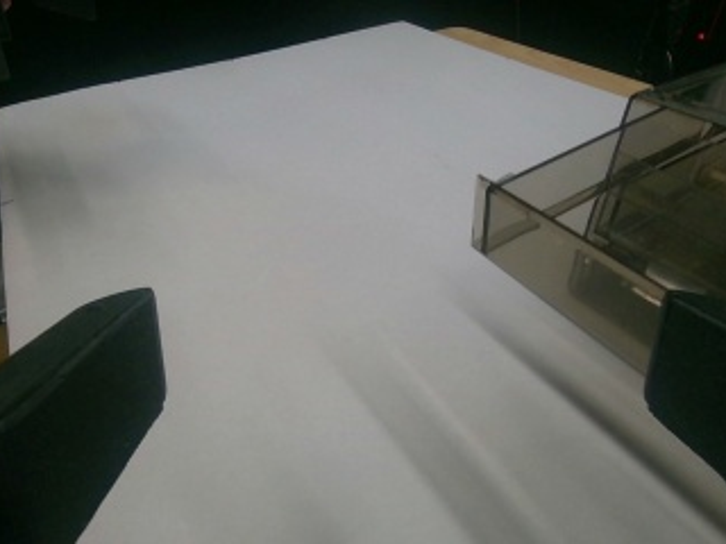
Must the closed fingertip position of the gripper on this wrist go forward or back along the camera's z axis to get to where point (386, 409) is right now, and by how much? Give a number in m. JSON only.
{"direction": "forward", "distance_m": 0.094}

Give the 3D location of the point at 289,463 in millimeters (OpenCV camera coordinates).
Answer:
(-29, 74, 189)

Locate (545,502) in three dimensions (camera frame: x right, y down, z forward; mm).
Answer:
(65, 82, 175)

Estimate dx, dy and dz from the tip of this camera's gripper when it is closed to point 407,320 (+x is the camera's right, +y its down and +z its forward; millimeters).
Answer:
(16, 16, 132)

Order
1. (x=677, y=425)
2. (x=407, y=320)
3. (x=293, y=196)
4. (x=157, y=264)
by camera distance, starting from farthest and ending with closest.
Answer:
(x=293, y=196) → (x=157, y=264) → (x=407, y=320) → (x=677, y=425)

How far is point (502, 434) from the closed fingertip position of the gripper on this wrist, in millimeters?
112

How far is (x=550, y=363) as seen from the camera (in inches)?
8.75

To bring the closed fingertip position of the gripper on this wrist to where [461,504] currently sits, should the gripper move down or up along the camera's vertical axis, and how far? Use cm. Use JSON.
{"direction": "down", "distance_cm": 7.4}

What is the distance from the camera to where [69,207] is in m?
0.335

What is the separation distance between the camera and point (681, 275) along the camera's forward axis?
198 mm

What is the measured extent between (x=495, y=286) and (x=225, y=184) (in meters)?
0.204

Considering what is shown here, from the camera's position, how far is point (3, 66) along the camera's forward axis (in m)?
0.253

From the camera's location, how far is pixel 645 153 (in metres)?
0.195

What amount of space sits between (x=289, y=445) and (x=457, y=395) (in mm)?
73

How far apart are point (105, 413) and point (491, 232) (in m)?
0.131

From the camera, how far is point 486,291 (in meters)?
0.259

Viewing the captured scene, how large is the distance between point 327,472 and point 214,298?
4.64 inches

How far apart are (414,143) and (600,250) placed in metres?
0.277

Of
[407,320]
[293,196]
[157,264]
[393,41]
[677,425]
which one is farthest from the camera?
[393,41]

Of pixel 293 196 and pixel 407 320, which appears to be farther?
pixel 293 196

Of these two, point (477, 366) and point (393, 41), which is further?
point (393, 41)

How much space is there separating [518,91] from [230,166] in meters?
0.280

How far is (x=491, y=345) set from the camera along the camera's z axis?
231mm

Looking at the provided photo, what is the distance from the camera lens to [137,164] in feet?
1.248

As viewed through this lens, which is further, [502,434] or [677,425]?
[502,434]

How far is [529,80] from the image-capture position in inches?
19.31

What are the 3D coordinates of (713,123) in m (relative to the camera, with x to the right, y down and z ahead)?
(0.122, -0.052, 0.174)
